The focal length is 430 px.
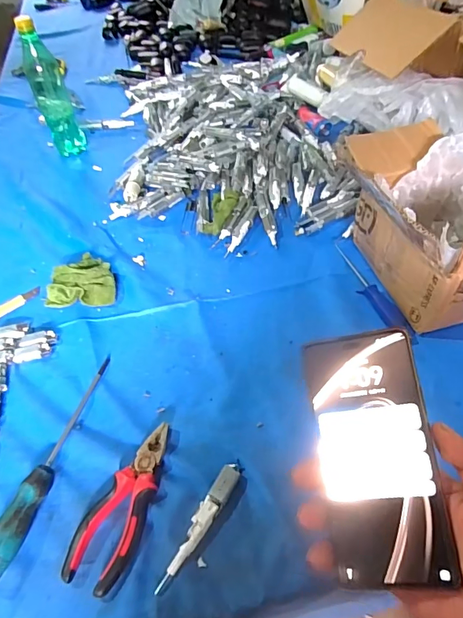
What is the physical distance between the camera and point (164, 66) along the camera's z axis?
111.3 cm

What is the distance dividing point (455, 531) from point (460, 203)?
461 millimetres

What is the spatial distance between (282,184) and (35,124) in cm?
62.2

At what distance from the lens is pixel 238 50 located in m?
1.148

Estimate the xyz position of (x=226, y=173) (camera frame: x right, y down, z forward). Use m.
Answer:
(-0.009, -0.242, 0.764)

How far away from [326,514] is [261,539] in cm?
13.5

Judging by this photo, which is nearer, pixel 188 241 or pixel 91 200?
pixel 188 241

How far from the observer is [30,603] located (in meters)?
0.376

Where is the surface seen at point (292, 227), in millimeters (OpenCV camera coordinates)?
(97, -129, 680)

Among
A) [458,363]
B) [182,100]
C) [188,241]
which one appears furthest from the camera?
[182,100]

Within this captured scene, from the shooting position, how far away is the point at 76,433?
476 mm

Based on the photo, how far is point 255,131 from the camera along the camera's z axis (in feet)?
2.713

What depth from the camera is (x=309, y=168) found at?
29.48 inches

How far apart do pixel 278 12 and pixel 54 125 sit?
756mm

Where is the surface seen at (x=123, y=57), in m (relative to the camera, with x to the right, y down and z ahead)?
(-0.301, -0.702, 1.196)

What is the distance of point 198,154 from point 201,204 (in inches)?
4.82

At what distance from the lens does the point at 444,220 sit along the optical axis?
615mm

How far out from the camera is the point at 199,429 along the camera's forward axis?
1.544ft

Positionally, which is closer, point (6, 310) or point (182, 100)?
point (6, 310)

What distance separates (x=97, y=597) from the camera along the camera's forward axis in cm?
37.2

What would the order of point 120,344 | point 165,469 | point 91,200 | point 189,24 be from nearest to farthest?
1. point 165,469
2. point 120,344
3. point 91,200
4. point 189,24

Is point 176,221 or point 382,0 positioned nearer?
point 176,221

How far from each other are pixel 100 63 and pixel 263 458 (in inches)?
46.75
